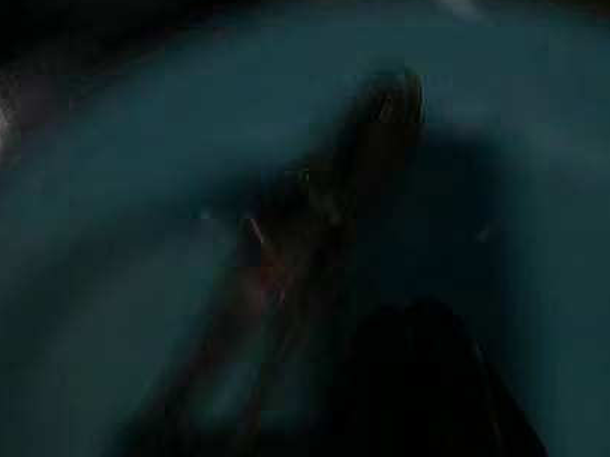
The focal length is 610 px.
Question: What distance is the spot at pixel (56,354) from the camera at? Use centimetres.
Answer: 10.1 centimetres, roughly.

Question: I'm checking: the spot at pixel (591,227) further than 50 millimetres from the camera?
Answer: Yes.

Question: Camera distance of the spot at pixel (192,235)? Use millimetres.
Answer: About 107 millimetres.

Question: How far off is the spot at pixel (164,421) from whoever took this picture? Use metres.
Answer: Close to 0.100 metres.

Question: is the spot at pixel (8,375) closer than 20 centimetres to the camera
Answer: Yes.

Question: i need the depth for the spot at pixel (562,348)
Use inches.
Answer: I'd say 4.3 inches.

